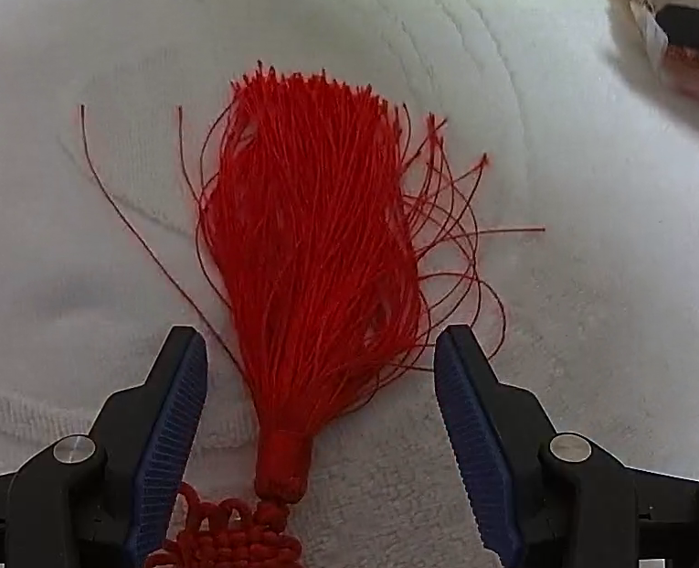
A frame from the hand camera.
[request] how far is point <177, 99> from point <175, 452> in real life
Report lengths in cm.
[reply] 10.5 centimeters
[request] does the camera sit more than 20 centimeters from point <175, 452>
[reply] no
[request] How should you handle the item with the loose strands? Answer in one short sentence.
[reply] Grip it gently by its bound neck so the fine threads don't get snagged or tangled.
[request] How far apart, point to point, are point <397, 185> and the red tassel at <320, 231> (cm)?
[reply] 3.0 centimeters
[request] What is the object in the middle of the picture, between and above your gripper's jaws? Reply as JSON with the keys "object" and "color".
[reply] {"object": "tassel", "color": "red"}
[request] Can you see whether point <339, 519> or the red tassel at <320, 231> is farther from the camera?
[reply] the red tassel at <320, 231>
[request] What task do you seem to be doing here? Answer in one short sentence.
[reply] I seem to be reaching to grasp the red tassel lying on the white fabric.
